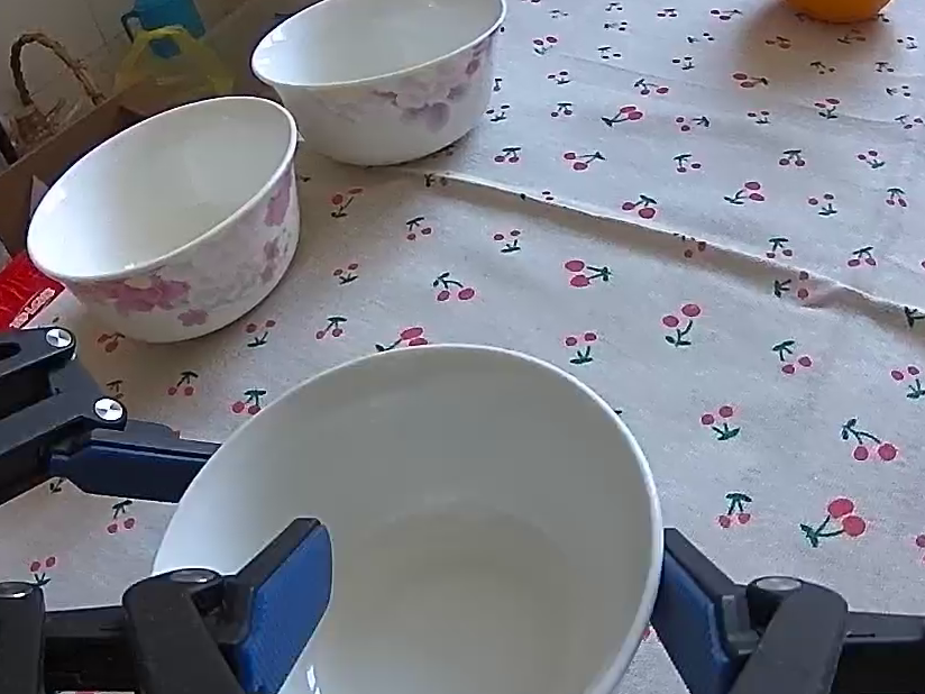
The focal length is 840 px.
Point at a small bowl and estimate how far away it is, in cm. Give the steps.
Position in the image: (399, 92)
Opposite edges: (283, 100), (492, 47)
Span in the image = sqrt((492 - 283)^2 + (100 - 47)^2) = 216 px
Real span: about 8.5 cm
Depth = focal length * real span / span in the image = 840 * 8.5 / 216 = 33.1 cm
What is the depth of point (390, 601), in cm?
17.2
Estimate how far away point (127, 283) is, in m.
0.254
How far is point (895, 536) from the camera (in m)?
0.198
